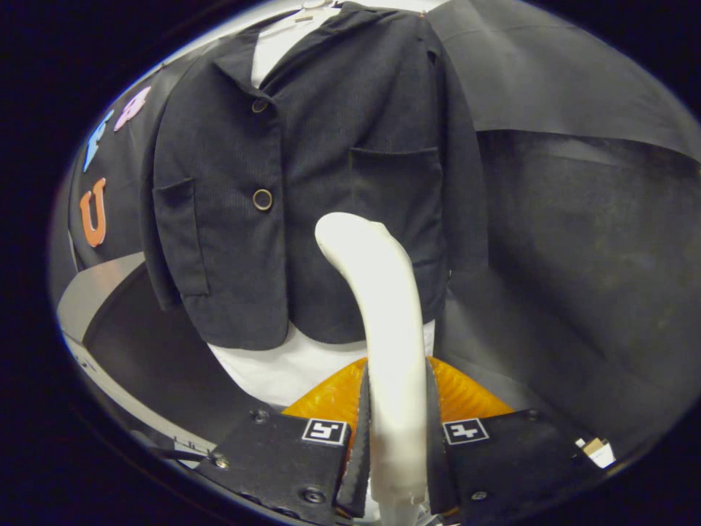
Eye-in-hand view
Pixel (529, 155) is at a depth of 266 millimeters.
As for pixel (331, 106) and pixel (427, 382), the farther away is pixel (331, 106).
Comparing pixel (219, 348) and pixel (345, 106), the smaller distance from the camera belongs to pixel (345, 106).
